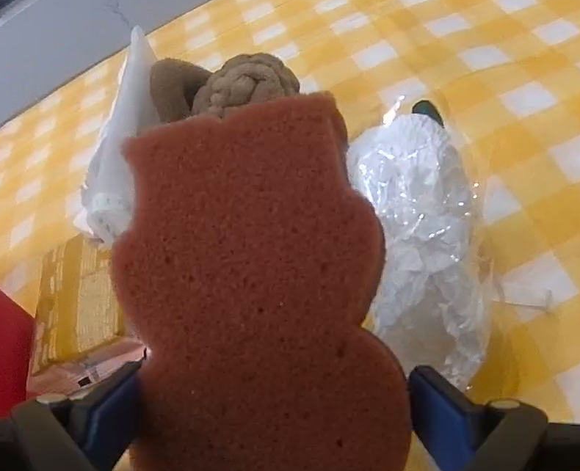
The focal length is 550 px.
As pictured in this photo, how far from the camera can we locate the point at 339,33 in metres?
0.407

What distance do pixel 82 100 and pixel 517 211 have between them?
0.439 metres

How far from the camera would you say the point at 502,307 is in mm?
223

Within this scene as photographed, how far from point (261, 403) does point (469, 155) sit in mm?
215

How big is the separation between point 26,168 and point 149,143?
417mm

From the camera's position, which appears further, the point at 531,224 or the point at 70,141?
the point at 70,141

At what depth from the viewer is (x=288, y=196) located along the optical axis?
118mm

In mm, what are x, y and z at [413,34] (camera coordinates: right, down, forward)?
(90, -146, 373)

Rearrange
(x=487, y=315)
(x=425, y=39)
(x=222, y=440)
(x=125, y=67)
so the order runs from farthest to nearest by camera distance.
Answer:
1. (x=425, y=39)
2. (x=125, y=67)
3. (x=487, y=315)
4. (x=222, y=440)

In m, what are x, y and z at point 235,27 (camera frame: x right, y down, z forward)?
(-0.051, -0.194, 0.486)

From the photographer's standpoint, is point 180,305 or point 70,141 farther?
point 70,141

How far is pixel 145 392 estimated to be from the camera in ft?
0.376

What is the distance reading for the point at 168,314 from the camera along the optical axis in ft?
0.383

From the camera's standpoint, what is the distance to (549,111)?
0.279m

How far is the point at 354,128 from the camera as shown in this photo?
33.2 cm

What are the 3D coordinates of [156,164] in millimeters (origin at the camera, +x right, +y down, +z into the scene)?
(-31, -16, 124)

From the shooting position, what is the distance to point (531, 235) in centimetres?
23.8

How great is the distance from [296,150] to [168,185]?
0.030 m

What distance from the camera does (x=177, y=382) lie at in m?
0.114

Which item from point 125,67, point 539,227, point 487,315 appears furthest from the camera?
point 125,67

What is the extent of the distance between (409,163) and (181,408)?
5.21 inches

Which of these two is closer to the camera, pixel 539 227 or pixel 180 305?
pixel 180 305

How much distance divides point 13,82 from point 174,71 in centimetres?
155.3
